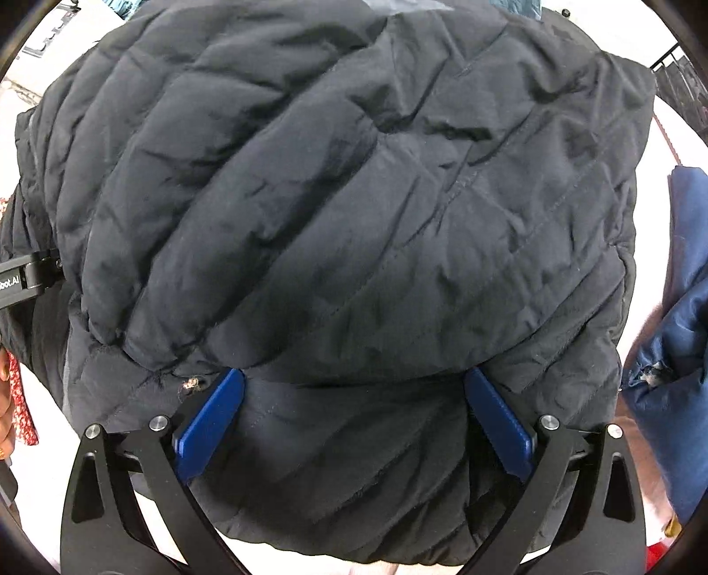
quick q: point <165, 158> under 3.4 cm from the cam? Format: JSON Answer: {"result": false}
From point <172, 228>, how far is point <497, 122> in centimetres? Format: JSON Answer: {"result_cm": 14.0}
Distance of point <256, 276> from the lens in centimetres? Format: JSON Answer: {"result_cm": 9.7}
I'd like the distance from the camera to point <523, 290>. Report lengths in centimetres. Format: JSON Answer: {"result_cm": 9.1}
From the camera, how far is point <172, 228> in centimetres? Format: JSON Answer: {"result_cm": 9.6}
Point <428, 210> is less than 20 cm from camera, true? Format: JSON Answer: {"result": true}
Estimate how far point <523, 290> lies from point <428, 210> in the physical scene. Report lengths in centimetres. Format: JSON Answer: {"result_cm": 4.8}
